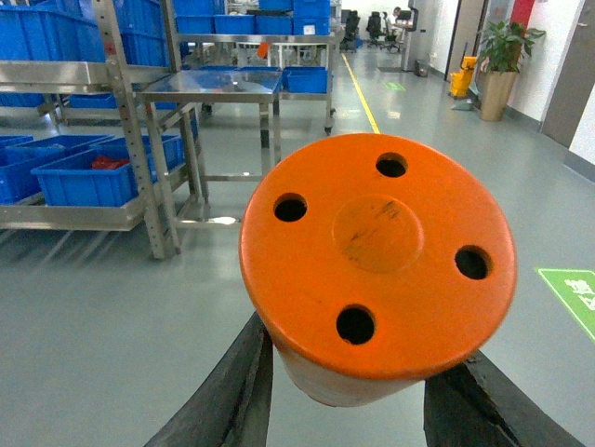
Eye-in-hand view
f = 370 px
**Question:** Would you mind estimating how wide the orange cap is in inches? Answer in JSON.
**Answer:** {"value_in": 1.8}

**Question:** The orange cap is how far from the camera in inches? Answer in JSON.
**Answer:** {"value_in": 2.5}

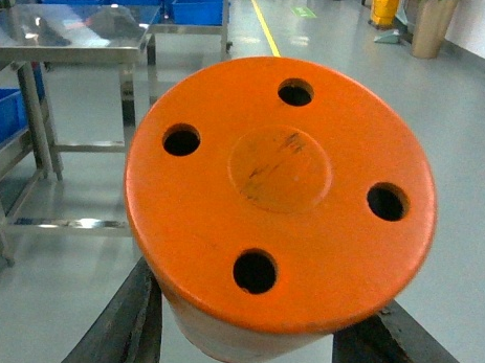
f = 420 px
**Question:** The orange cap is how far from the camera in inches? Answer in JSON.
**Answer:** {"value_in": 2.5}

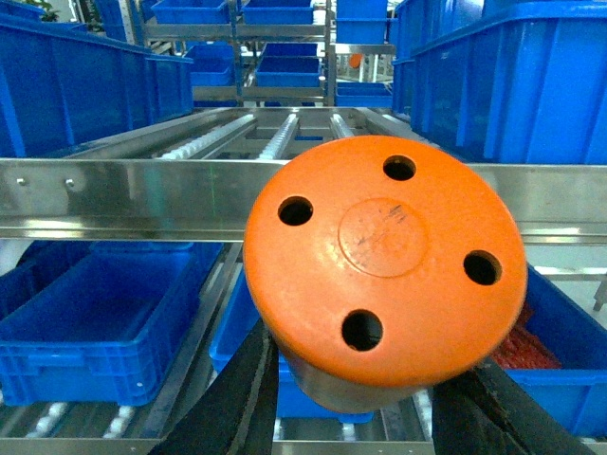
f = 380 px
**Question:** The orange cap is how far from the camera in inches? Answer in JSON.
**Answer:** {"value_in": 2.5}

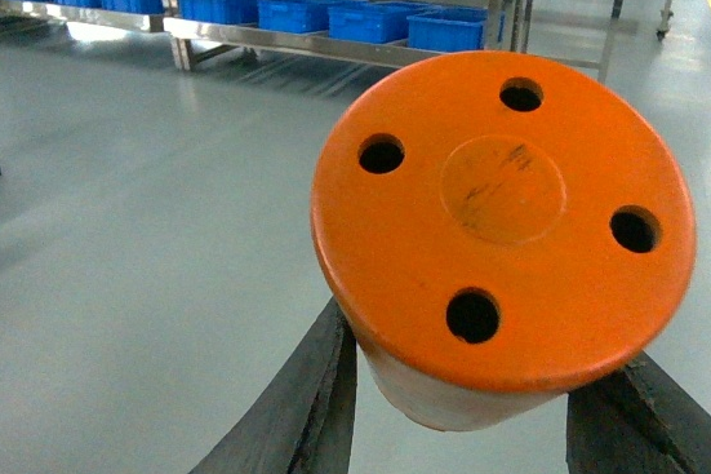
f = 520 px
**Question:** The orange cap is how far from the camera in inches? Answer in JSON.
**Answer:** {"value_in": 2.4}

